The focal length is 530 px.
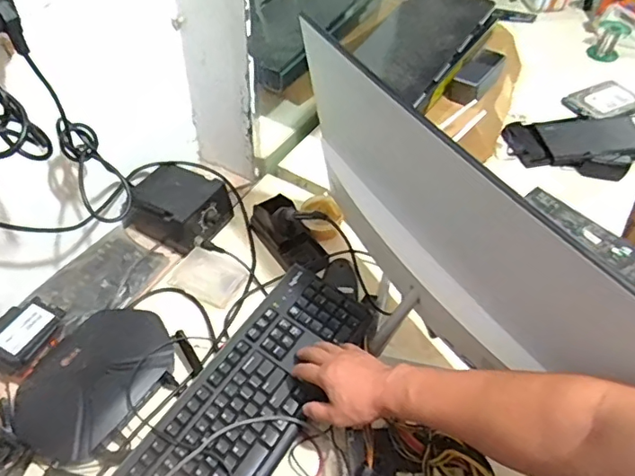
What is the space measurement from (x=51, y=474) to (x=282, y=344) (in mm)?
337

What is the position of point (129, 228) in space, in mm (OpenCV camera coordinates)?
(-334, -16, 905)

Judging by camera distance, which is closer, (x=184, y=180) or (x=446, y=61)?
(x=184, y=180)

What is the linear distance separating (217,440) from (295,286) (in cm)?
24.6

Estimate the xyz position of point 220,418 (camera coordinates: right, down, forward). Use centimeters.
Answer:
(-12.6, 23.2, 65.8)

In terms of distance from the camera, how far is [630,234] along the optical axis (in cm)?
127.9

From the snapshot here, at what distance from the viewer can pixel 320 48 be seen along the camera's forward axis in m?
0.61

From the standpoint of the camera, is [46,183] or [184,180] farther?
[184,180]

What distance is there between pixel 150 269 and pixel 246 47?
0.37 metres

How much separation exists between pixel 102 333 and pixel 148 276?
12.0cm

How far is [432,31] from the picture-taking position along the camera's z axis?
3.461 ft

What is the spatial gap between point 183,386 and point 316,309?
218mm

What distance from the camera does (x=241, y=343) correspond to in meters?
0.72

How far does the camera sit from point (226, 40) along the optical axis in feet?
2.58

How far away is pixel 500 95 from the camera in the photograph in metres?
1.10

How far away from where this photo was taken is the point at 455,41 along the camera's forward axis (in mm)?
1049

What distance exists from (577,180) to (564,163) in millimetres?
40

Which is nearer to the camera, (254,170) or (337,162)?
(337,162)

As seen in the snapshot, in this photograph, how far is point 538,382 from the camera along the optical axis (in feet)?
1.49

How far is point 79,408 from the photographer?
2.197 feet

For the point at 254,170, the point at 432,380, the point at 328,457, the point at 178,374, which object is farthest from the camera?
the point at 254,170

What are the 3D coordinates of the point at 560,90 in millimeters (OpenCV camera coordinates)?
(580, -354, 1335)

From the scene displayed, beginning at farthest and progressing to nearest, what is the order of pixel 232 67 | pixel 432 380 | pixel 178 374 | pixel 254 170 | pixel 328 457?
1. pixel 254 170
2. pixel 232 67
3. pixel 178 374
4. pixel 328 457
5. pixel 432 380
